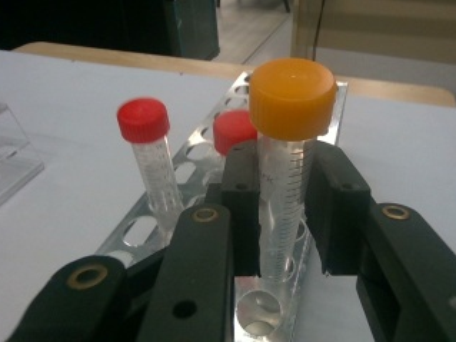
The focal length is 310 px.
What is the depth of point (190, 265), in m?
0.058
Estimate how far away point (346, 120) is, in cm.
37.6
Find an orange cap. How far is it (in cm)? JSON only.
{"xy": [292, 82], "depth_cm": 6.3}
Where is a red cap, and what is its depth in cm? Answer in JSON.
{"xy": [143, 119], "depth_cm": 13.0}
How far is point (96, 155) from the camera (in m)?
0.326
